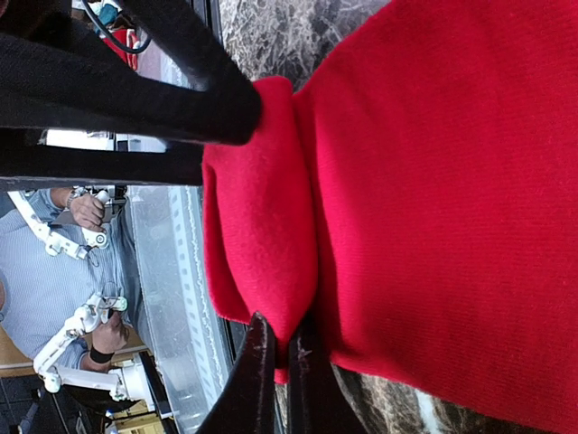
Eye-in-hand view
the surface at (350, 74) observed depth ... 6.3 cm
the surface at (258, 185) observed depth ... 7.5 cm
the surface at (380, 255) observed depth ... 6.3 cm
